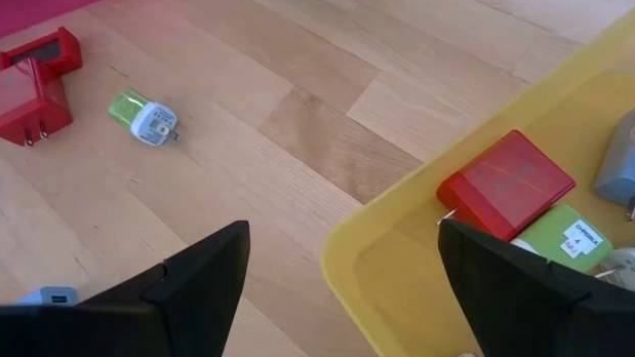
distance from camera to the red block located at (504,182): 18.3 centimetres.
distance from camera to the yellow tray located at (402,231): 21.0 centimetres.
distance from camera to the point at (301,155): 23.8 centimetres.
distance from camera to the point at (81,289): 22.5 centimetres.
